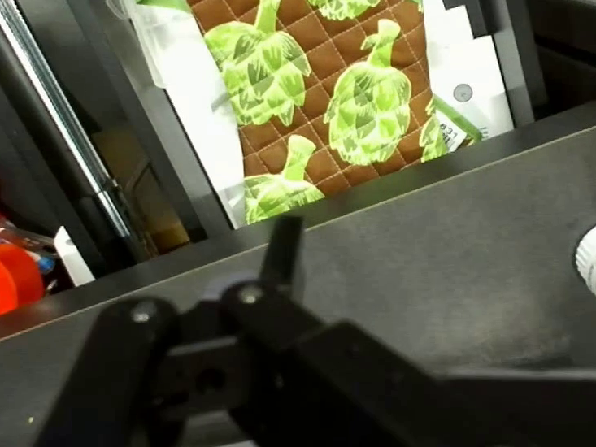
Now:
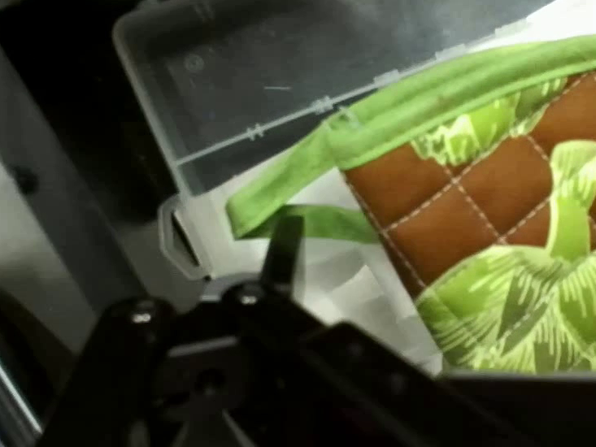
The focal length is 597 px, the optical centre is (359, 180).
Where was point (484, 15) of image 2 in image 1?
out of view
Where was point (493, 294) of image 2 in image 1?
[231, 40]
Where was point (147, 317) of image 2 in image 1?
on the gripper
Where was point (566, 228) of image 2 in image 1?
[263, 19]
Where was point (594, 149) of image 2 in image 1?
out of view
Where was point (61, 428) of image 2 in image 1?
on the gripper
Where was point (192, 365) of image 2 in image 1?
on the gripper
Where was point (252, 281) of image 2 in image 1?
on the gripper
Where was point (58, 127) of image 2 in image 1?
out of view
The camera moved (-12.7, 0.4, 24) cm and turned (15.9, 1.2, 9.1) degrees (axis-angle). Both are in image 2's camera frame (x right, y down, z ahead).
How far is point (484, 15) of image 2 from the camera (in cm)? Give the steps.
Match in image 1: out of view, so can't triangulate
Estimated depth ~ 20.5 cm
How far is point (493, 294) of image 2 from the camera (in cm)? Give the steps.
Match in image 1: (231, 40)
Lens distortion: small
With the camera's turn undone = (231, 40) rotated by (-15.9, -1.2, -9.1) degrees = (213, 230)
Shift in x = 213 - 493 = -280 px
Pixels from centre = 213 - 359 = -146 px
Depth = (focal length * move right - pixels from centre * move ahead) / shift = (597 * (-12.7) - (-146) * 24) / (-280) = (-7581.9 - (-3504)) / (-280) = -4077.9 / (-280) = 14.6 cm
